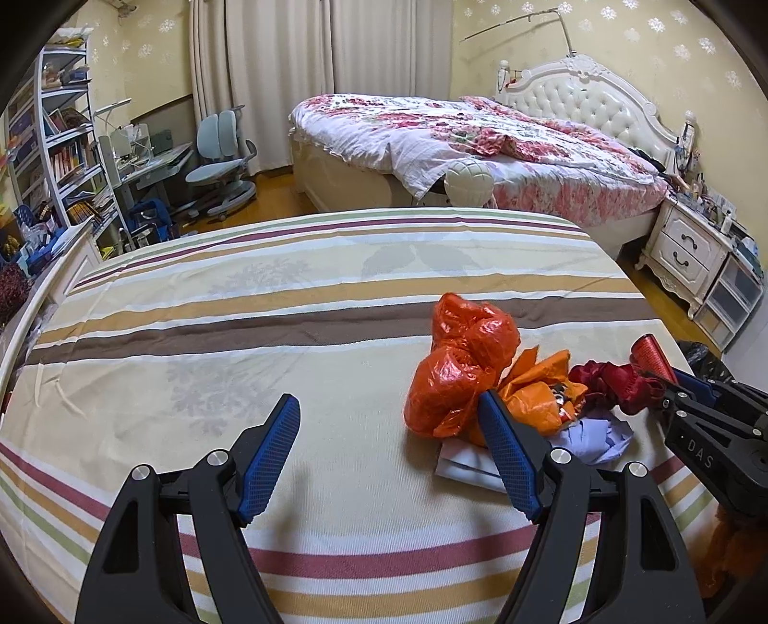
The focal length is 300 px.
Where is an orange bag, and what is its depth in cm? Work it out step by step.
Pixel: (475, 339)
Opposite edges: (423, 359), (498, 382)
Size in pixels = √((498 - 423)² + (382 - 359)²) = 78 px
Real size ≈ 3.3 cm
Depth = focal length · real size / size in pixels = 300 · 3.3 / 78 = 12.7 cm
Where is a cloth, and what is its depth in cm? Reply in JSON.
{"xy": [174, 347], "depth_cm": 17.7}
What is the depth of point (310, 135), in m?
1.048
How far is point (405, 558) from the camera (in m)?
0.095
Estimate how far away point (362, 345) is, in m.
0.179
